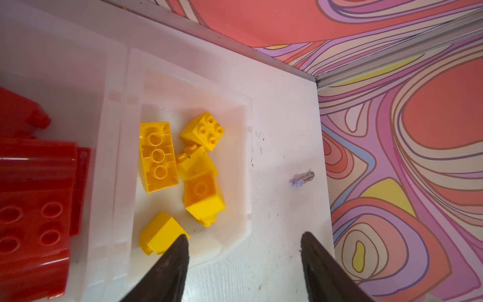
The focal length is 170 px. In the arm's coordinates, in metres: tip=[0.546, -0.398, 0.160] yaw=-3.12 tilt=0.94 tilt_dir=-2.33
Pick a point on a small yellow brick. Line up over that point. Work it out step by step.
Small yellow brick: pixel (160, 233)
Spot straight below the gripper: (165, 211)
Error right in the picture: about -0.007 m
Error up in the picture: about -0.016 m
Picture right, in the arm's axes = (cos(yaw), sin(yaw)) = (cos(-3.12), sin(-3.12)) = (-1.000, -0.022)
Picture up, in the arm's axes = (-sin(yaw), cos(yaw)) = (0.022, -1.000)
Move = error right * picture right + error up * picture up = -0.007 * (-1.000, -0.022) + (-0.016) * (0.022, -1.000) = (0.007, 0.016) m
Goal = tip + move = (0.546, -0.398) + (0.007, 0.016) = (0.553, -0.382) m
Distance to move = sqrt(0.007^2 + 0.016^2) = 0.017 m
Lined up before moving (within 0.02 m)? 0.017 < 0.02, so yes
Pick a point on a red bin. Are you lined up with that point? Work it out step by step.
Red bin: pixel (108, 156)
Spot straight below the gripper: (165, 211)
Error right in the picture: about -0.057 m
Error up in the picture: about 0.047 m
Picture right, in the arm's axes = (cos(yaw), sin(yaw)) = (cos(-3.12), sin(-3.12)) = (-1.000, -0.022)
Picture up, in the arm's axes = (-sin(yaw), cos(yaw)) = (0.022, -1.000)
Move = error right * picture right + error up * picture up = -0.057 * (-1.000, -0.022) + 0.047 * (0.022, -1.000) = (0.058, -0.046) m
Goal = tip + move = (0.546, -0.398) + (0.058, -0.046) = (0.604, -0.444) m
Distance to move = sqrt(0.058^2 + (-0.046)^2) = 0.074 m
Lined up (within 0.02 m)? 0.074 >= 0.02, so no
